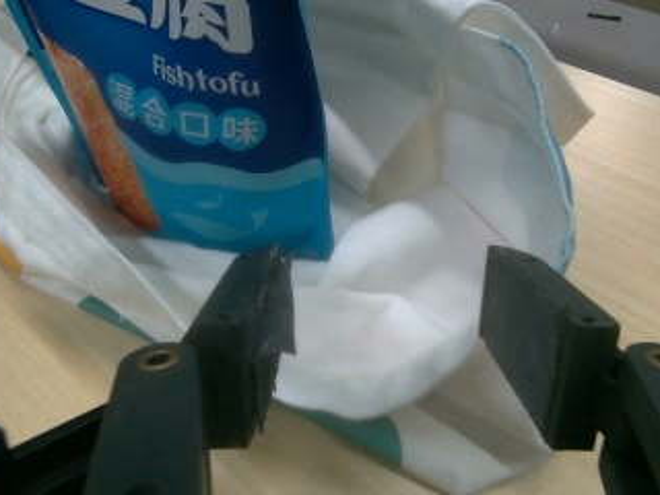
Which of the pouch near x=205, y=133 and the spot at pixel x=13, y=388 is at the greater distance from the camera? the spot at pixel x=13, y=388
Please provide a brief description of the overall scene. A blue packet labelled "Fishtofu" rests in an open white fabric bag on a light wooden table. The two dark jaws of a gripper extend into the foreground, on either side of the bag's opening.
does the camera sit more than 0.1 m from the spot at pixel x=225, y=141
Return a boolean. true
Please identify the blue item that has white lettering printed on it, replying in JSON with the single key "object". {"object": "packet of fish tofu"}
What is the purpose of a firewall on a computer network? A firewall monitors network traffic and blocks connections that its security rules do not permit.
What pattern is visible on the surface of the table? The table has a light wood-grain pattern.
